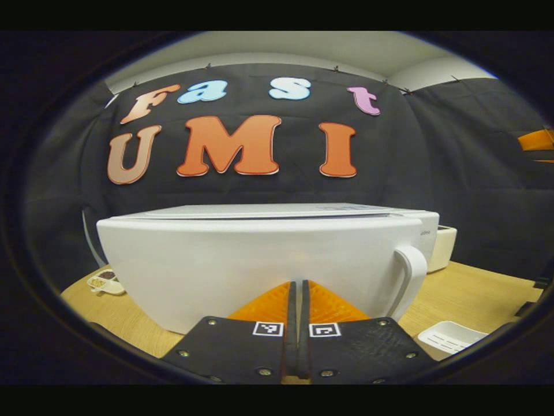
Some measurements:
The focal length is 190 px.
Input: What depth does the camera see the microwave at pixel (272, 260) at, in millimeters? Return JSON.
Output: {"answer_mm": 140}
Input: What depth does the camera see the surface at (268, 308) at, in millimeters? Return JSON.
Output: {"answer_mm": 104}
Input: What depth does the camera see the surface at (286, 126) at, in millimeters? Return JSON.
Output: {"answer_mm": 583}
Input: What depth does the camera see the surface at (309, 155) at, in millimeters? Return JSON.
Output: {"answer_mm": 578}
